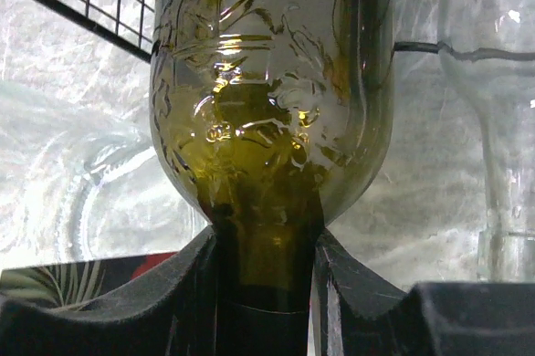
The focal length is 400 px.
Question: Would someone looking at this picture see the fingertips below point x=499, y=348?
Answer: no

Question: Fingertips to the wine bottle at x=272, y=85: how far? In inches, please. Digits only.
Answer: 2.5

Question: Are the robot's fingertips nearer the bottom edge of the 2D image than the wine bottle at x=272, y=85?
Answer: yes

